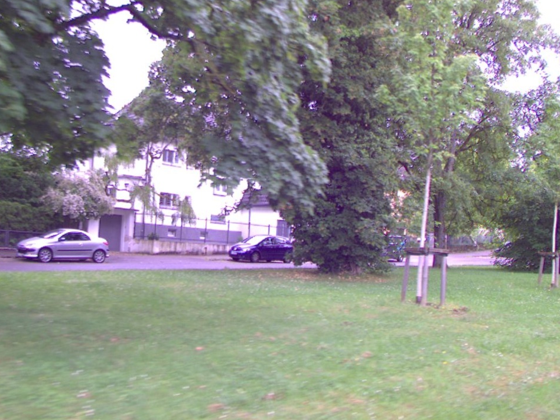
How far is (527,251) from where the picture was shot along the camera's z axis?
101ft

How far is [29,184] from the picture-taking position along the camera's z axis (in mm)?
28257

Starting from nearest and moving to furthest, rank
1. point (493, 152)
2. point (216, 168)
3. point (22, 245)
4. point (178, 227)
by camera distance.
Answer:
point (216, 168) < point (22, 245) < point (493, 152) < point (178, 227)

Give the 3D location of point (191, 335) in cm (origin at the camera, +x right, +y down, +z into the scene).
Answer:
(-114, 154, 736)

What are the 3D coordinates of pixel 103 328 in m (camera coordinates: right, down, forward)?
(-2.31, 1.49, 7.44)

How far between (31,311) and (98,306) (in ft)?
3.90

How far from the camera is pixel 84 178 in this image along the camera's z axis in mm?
28770

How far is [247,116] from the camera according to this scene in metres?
6.99

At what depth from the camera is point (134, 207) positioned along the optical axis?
127 feet

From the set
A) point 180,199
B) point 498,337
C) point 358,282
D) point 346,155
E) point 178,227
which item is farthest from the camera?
point 178,227

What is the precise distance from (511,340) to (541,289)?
30.9 ft

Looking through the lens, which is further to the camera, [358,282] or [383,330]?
[358,282]

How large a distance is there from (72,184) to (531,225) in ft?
75.7

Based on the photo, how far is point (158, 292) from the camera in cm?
1141

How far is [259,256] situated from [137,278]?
18.1m

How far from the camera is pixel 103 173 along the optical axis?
118 ft

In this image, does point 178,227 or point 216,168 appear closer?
point 216,168

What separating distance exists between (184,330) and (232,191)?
85.2 inches

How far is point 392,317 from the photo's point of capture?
370 inches

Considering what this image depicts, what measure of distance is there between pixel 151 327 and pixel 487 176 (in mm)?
22822

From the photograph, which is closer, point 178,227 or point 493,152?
point 493,152

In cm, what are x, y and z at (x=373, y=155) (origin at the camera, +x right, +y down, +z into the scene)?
(299, -169, 1947)

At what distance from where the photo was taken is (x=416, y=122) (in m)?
11.2
